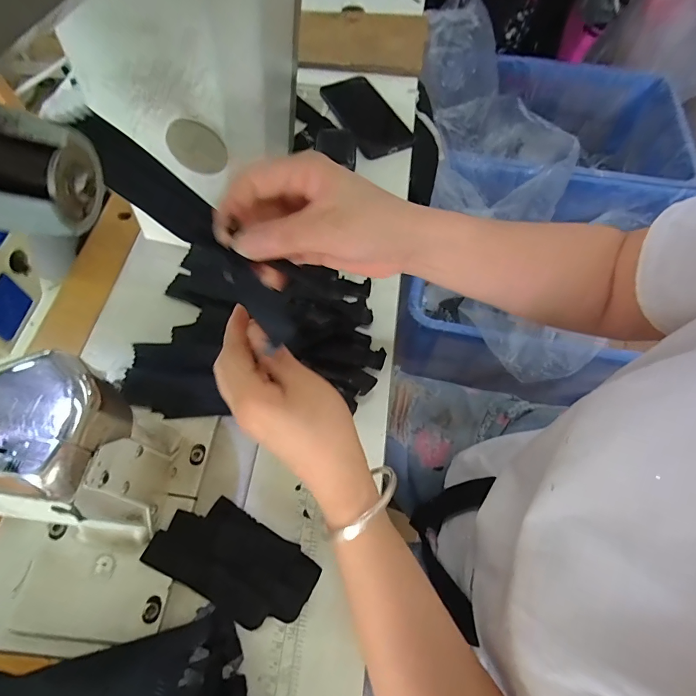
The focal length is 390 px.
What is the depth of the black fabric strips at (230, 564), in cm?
30.7
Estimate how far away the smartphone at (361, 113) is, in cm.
55.8
